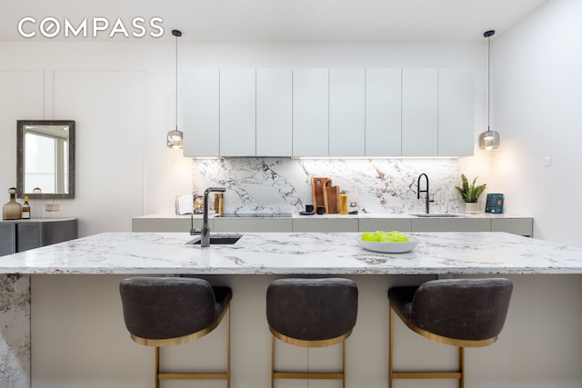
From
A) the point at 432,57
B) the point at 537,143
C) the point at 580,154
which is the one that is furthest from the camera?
the point at 432,57

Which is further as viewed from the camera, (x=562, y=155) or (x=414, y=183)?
(x=414, y=183)

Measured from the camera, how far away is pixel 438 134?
3348mm

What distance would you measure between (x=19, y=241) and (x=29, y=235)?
5.1 inches

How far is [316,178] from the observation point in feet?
11.9

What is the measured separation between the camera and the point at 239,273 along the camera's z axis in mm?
1244

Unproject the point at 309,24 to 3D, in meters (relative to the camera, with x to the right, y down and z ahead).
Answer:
(0.21, -1.89, 3.32)

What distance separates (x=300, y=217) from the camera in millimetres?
3143

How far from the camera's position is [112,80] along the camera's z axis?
3.69 m

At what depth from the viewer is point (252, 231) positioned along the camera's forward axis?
10.2 ft

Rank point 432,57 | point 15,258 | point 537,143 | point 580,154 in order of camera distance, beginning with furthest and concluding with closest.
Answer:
point 432,57 > point 537,143 > point 580,154 > point 15,258

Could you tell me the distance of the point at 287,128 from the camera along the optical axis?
132 inches

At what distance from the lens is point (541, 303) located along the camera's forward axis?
1.57 metres

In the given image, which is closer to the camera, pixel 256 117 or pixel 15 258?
pixel 15 258

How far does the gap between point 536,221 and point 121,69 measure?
4.96 metres

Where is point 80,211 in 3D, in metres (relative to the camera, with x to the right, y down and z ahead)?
(-2.60, 0.21, 3.70)

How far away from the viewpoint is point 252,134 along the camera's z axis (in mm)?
3352

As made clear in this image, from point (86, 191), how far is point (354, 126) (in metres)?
3.33

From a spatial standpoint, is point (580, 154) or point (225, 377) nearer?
point (225, 377)

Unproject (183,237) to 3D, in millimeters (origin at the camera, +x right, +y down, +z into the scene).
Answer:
(-721, 292, 2006)

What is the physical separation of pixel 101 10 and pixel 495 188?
481 cm

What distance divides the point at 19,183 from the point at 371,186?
4.30 m

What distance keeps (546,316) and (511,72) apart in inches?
115
